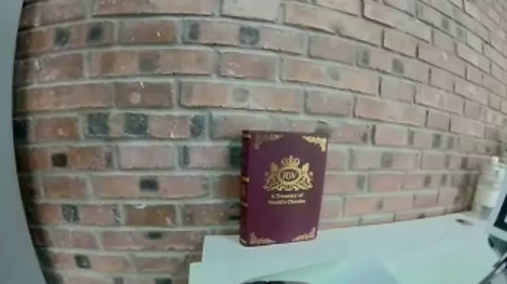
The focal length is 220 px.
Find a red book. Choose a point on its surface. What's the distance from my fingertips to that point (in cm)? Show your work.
Where the fingertips would meet: at (273, 268), depth ≈ 11.0 cm
Red book: at (282, 166), depth ≈ 40.1 cm
Ahead = object depth − fingertip depth = 40.1 − 11.0 = 29.1 cm
Right of the fingertips ≈ 3.5 cm
Down from the fingertips ≈ -5.4 cm
Total distance = √(ahead² + right² + down²) = √(29.1² + 3.5² + (-5.4)²) = 29.8 cm
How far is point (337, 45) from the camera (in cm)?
42.4
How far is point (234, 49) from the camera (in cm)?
39.0
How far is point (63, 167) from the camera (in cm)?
36.1
